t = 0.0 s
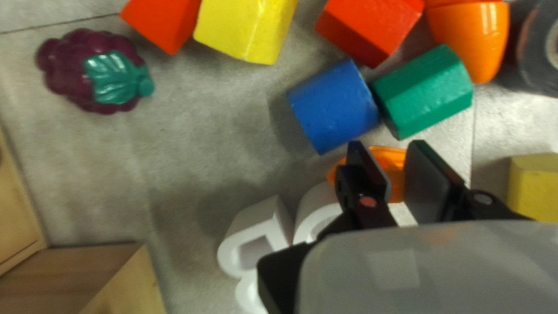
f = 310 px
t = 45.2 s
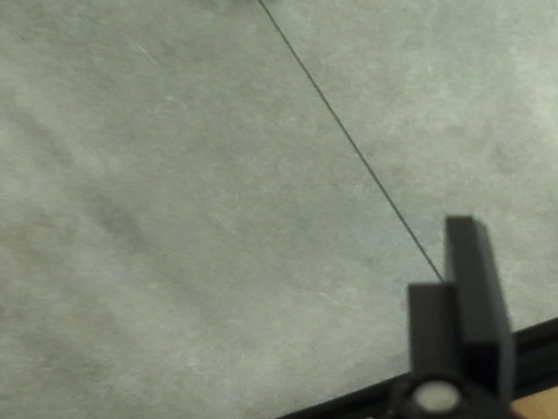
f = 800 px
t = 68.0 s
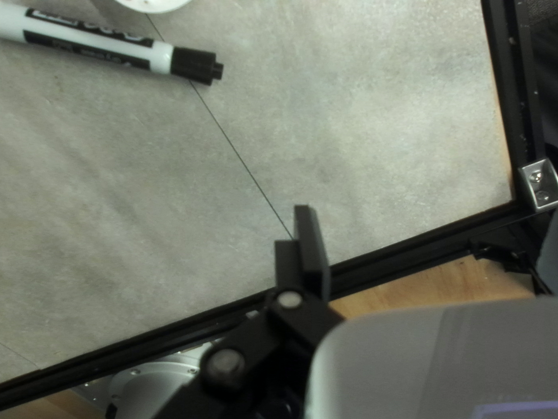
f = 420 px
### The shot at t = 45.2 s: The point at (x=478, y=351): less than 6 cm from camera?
Nope.

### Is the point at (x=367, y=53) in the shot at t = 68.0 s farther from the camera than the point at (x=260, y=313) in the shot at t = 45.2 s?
Nope.

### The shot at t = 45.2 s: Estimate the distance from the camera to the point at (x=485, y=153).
27.1 cm.

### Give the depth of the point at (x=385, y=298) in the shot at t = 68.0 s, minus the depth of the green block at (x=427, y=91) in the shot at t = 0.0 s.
20.2 cm.

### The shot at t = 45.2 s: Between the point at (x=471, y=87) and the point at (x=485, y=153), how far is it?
2.6 cm.

